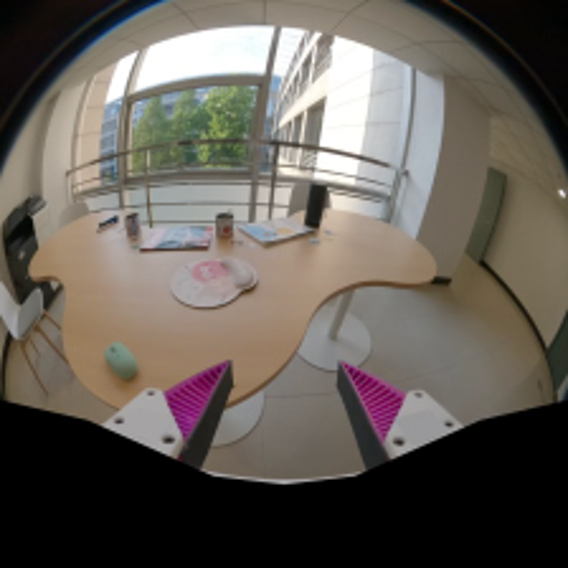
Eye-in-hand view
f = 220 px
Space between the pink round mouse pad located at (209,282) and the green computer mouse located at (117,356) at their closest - 19.8 centimeters
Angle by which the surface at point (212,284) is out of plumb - 89°
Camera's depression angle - 35°
